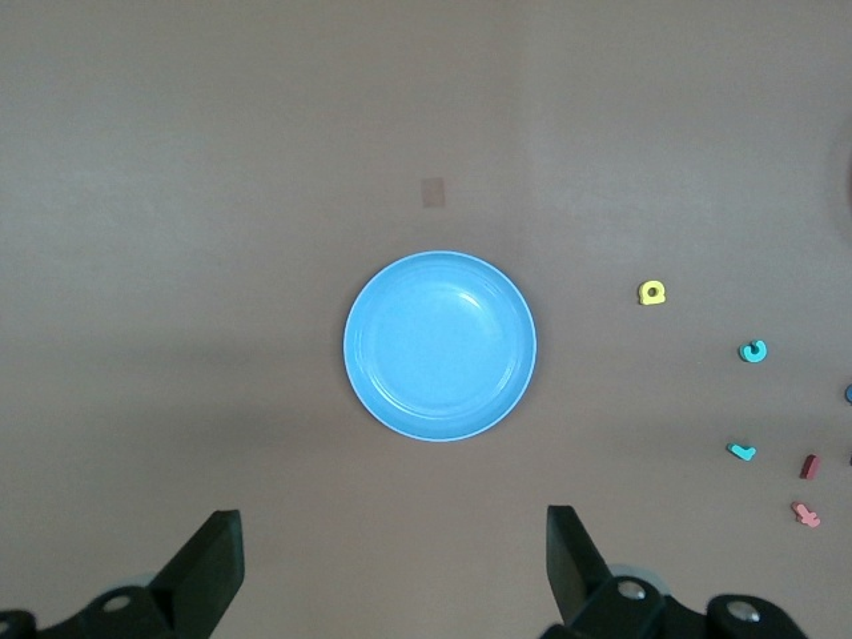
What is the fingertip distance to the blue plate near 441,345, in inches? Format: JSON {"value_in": 15.3}
